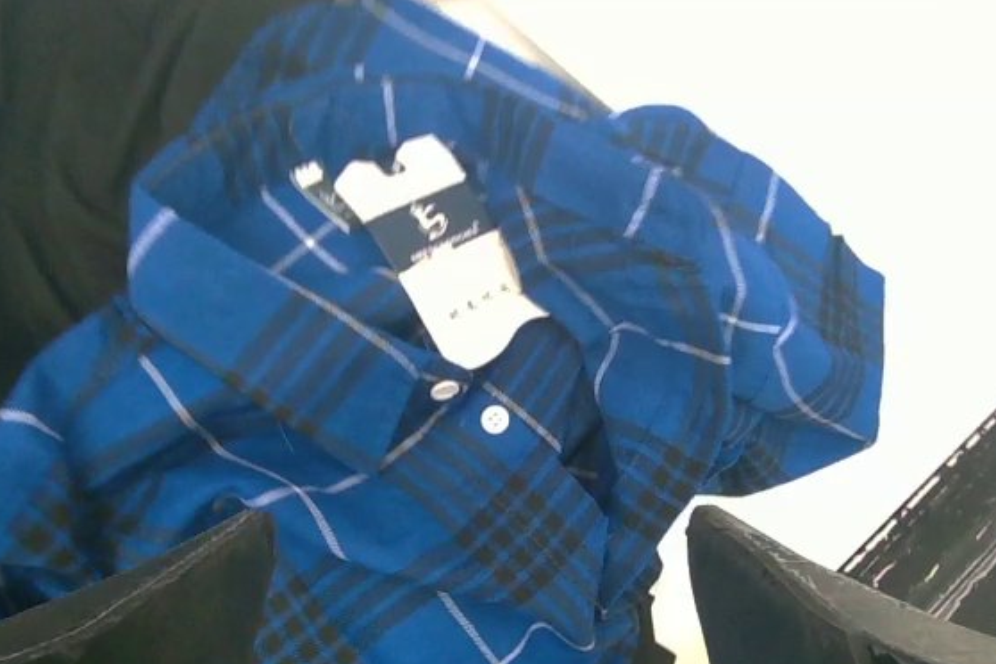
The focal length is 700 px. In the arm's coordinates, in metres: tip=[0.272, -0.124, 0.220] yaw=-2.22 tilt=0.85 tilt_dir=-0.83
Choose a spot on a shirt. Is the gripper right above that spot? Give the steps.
Shirt: pixel (475, 523)
Where the gripper would land: (426, 465)
Offset right in the picture ≈ 0.018 m
Offset up in the picture ≈ -0.022 m
Picture right, in the arm's axes = (cos(yaw), sin(yaw)) = (cos(-2.22), sin(-2.22)) = (-0.605, -0.797)
Picture up, in the arm's axes = (-sin(yaw), cos(yaw)) = (0.797, -0.605)
Move = offset right × picture right + offset up × picture up = 0.018 × (-0.605, -0.797) + (-0.022) × (0.797, -0.605) = (-0.028, -0.001) m
New position = tip + move = (0.272, -0.124) + (-0.028, -0.001) = (0.244, -0.125) m
Length of the move = √((-0.028)² + (-0.001)²) = 0.028 m
Lined up (within 0.02 m)? 0.028 ≥ 0.02, so no
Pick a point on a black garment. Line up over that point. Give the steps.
Black garment: pixel (70, 68)
Where the gripper would land: (426, 465)
Offset right in the picture ≈ -0.150 m
Offset up in the picture ≈ 0.169 m
Picture right, in the arm's axes = (cos(yaw), sin(yaw)) = (cos(-2.22), sin(-2.22)) = (-0.605, -0.797)
Picture up, in the arm's axes = (-sin(yaw), cos(yaw)) = (0.797, -0.605)
Move = offset right × picture right + offset up × picture up = -0.150 × (-0.605, -0.797) + 0.169 × (0.797, -0.605) = (0.225, 0.017) m
New position = tip + move = (0.272, -0.124) + (0.225, 0.017) = (0.497, -0.107) m
Length of the move = √(0.225² + 0.017²) = 0.226 m
Lined up before moving (within 0.02 m)? 0.226 ≥ 0.02, so no
